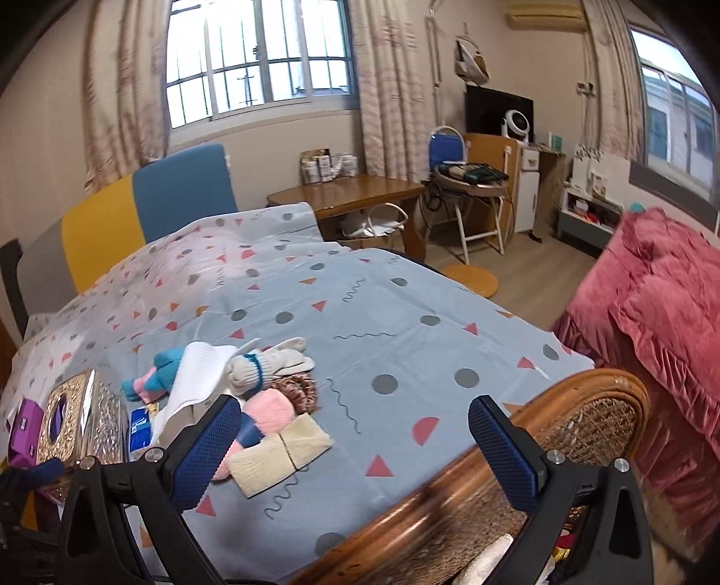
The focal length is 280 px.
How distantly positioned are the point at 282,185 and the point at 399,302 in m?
1.11

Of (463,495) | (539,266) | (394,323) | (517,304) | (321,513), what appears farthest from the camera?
(539,266)

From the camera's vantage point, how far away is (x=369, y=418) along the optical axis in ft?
0.93

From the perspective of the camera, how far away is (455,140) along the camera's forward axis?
1605mm

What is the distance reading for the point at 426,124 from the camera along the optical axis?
1.37m

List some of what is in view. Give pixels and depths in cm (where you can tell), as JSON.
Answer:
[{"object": "wooden desk", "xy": [351, 192], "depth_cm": 106.0}, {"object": "cream cloth", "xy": [279, 455], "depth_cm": 22.8}, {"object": "red-covered bed", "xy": [652, 324]}]

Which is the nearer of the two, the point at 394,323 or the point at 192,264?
the point at 394,323

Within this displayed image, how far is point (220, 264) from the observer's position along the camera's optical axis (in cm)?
56.5

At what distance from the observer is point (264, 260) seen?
62.9 cm

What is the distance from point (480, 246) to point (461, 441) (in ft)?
5.85

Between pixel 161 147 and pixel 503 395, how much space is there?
1377 mm

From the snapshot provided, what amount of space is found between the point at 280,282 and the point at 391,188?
72.1 centimetres

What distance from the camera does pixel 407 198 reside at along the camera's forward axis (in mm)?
1077

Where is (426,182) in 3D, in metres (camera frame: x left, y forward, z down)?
(-0.387, 1.501, -0.649)

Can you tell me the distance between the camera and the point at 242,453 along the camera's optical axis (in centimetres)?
21.9

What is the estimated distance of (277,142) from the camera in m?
1.19

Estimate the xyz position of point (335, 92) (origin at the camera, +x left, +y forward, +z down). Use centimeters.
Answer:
(13.5, 133.2, -119.8)

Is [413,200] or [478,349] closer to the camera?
[478,349]
